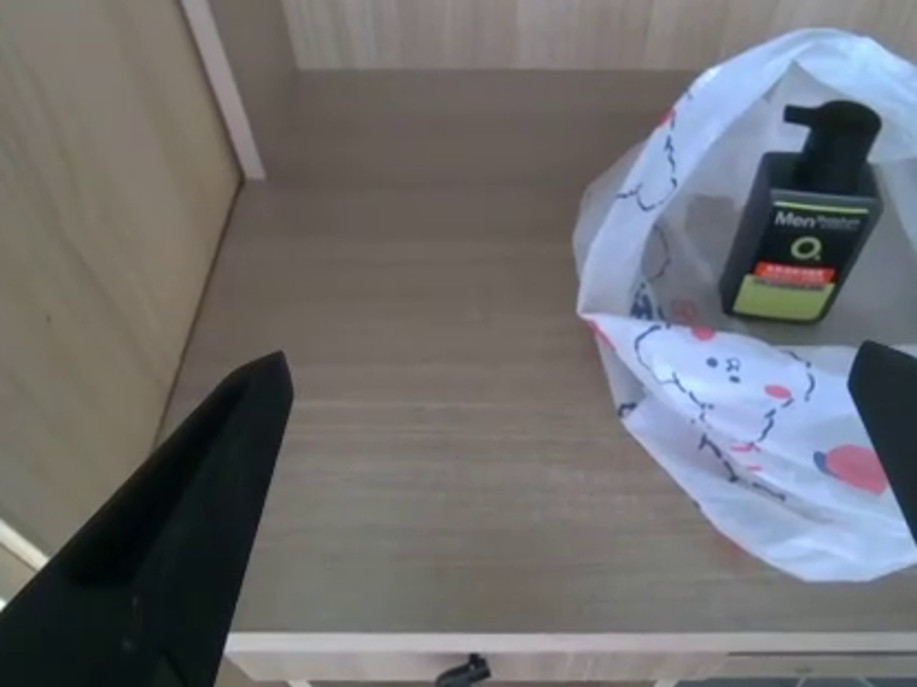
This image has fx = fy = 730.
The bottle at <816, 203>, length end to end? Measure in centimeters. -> close to 13.3 centimeters
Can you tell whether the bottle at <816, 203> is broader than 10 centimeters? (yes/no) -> No.
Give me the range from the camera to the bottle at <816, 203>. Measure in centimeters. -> Roughly 38.0 centimeters from the viewpoint.
